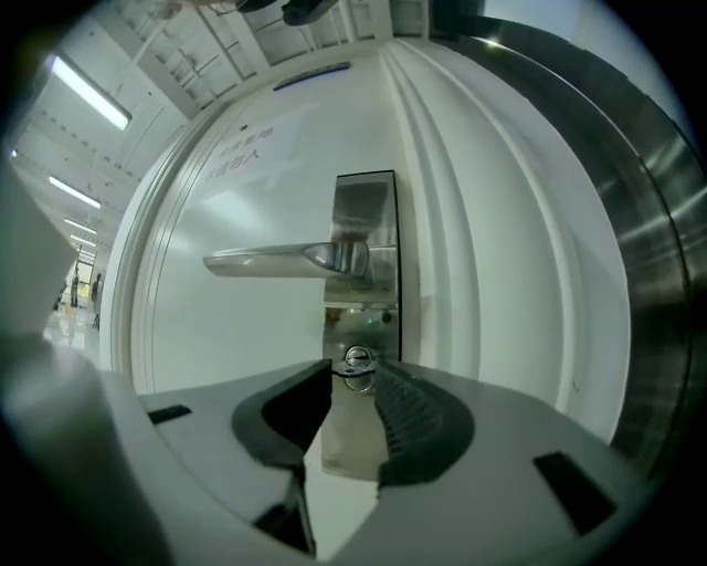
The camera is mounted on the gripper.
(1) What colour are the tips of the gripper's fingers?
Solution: Black or very dark grey.
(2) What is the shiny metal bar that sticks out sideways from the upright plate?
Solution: It is the lever handle of the door.
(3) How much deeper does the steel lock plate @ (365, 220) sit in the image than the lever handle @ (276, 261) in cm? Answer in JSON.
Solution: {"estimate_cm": 6.1}
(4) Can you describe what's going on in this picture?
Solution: A gripper with two dark fingertips is held up to the lock of a white door, just below its shiny metal handle. The view is round and distorted, as if through a fisheye lens. A bright interior with long ceiling lights stretches away on the left.
